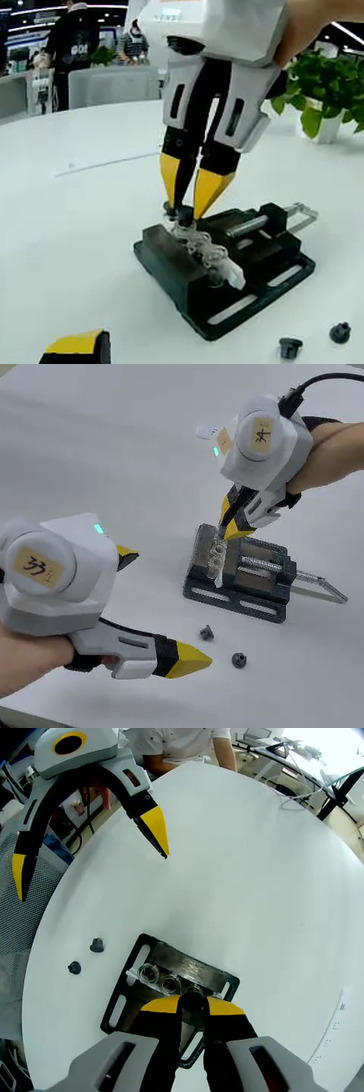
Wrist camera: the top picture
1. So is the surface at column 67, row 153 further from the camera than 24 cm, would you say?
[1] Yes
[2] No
[1]
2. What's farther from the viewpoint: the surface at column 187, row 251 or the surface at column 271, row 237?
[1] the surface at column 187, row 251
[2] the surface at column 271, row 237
[2]
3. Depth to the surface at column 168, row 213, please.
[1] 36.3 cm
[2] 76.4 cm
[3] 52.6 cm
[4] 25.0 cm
[4]
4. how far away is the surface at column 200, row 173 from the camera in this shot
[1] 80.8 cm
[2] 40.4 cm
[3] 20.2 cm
[3]
